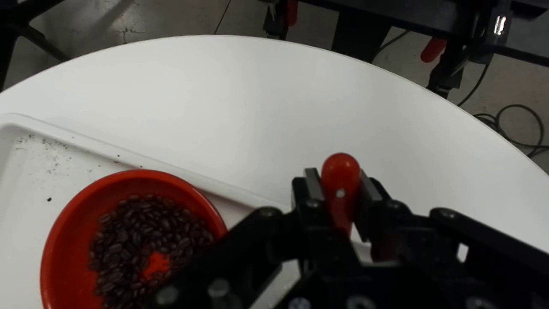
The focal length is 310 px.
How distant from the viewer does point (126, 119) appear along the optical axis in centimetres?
33.3

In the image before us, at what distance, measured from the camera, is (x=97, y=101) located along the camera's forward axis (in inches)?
13.25

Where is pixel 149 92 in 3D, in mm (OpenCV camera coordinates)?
(-132, -66, 334)

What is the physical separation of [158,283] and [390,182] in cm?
23.8

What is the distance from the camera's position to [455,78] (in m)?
0.351

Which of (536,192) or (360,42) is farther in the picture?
(360,42)

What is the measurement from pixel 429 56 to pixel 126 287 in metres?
0.490

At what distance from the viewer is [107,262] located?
28.2cm

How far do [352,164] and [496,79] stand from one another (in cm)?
123.6

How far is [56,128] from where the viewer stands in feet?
1.001

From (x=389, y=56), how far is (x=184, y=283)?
1150 millimetres

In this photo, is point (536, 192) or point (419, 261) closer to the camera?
point (419, 261)

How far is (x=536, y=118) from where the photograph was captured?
107.6cm

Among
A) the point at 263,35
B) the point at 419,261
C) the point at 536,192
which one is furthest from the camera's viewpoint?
the point at 263,35

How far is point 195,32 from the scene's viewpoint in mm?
1114

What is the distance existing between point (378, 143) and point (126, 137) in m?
0.260

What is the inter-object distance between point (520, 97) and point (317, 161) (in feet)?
3.734

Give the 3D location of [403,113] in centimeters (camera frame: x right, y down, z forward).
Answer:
(12.9, -4.1, 31.3)

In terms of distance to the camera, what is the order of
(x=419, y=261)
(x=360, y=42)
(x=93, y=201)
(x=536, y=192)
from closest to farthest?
(x=419, y=261), (x=93, y=201), (x=536, y=192), (x=360, y=42)

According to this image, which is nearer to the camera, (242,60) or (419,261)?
(419,261)

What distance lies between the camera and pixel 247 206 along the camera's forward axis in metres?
0.310

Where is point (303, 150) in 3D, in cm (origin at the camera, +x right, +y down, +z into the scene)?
(3.0, -0.4, 31.8)

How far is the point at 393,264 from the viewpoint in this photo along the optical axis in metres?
0.098
